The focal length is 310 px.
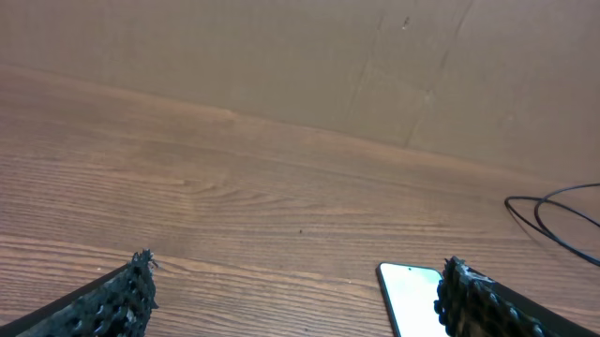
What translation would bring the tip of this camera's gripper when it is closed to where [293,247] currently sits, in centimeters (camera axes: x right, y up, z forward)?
(-0.7, -5.2, 23.9)

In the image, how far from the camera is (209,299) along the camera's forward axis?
261 millimetres

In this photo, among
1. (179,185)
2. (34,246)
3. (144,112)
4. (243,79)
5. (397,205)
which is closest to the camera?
(34,246)

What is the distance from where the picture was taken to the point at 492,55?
1.872 feet

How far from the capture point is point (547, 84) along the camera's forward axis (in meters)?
0.60

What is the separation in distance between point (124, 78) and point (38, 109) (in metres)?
0.15

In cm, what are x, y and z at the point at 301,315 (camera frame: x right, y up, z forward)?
(0.0, -13.0, 26.8)

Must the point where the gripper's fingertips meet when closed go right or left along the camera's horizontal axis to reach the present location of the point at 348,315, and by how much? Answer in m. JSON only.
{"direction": "right", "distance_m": 0.045}

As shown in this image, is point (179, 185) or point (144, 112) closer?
point (179, 185)

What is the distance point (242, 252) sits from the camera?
31.3 centimetres

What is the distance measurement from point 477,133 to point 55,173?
0.73 metres

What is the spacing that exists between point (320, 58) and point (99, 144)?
38.3 cm

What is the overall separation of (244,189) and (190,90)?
285 mm

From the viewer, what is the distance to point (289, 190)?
42.3 cm

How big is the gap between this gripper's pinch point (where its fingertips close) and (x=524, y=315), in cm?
5.8

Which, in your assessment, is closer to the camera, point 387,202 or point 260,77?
point 387,202

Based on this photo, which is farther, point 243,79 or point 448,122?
point 448,122

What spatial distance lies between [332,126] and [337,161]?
0.13 metres

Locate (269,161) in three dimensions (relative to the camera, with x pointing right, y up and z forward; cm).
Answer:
(-4.9, 1.2, 47.6)

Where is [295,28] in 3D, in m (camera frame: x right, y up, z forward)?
(-0.009, 0.247, 0.533)

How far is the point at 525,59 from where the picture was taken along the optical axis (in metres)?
0.58

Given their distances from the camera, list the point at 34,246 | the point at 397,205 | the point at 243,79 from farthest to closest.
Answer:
the point at 243,79 → the point at 397,205 → the point at 34,246

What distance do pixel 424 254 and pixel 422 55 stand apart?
377 millimetres

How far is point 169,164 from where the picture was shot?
0.41 meters

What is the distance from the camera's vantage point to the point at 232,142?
1.627 feet

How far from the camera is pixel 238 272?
291 mm

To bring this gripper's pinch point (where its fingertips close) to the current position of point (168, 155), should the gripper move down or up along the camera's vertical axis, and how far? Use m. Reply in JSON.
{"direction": "up", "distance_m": 0.052}
